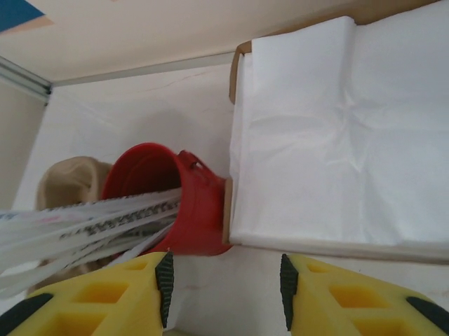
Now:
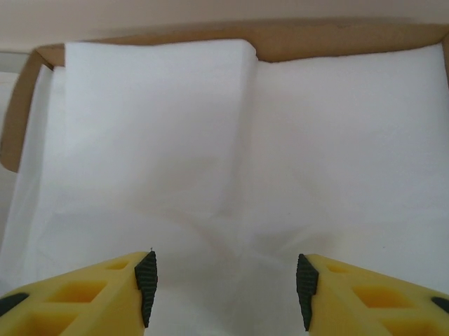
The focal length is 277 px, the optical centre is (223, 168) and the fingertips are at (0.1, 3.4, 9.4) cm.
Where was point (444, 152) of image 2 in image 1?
out of view
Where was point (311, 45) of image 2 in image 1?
[393, 6]
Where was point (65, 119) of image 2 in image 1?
[252, 77]
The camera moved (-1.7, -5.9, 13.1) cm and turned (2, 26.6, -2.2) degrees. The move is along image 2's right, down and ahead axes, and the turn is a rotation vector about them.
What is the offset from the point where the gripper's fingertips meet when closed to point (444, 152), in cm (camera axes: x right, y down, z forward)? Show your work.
In image 1: out of view, so can't triangulate
Estimated depth ~ 12.1 cm
Right of the camera = (x - centre x) * depth / focal length = (444 - 223) * 12.1 / 277 = 9.7 cm
Down from the camera = (y - centre y) * depth / focal length = (152 - 168) * 12.1 / 277 = -0.7 cm
Offset = (right, down, depth) - fingertips = (9.7, -0.7, 12.1) - (0.1, 3.4, 9.4) = (9.6, -4.1, 2.7) cm
Would closing now pinch that exact spot? no
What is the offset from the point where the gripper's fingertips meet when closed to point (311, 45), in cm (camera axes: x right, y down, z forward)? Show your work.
In image 1: (393, 6)
Lens distortion: small
With the camera's turn undone = (393, 6) rotated by (-2, -26.6, 2.2) degrees = (250, 45)
Disparity in x = 250 - 311 = -61 px
Pixels from centre = 250 - 223 = 27 px
Depth = (focal length * move right - pixels from centre * move ahead) / disparity = (277 * (-1.7) - 27 * 13.1) / (-61) = (-470.9 - 353.7) / (-61) = -824.6 / (-61) = 13.5 cm
Right of the camera ~ 4.4 cm
Down from the camera ~ -6.1 cm
Offset = (right, down, depth) - fingertips = (4.4, -6.1, 13.5) - (0.1, 3.4, 9.4) = (4.3, -9.5, 4.1) cm
Would closing now pinch that exact spot? no
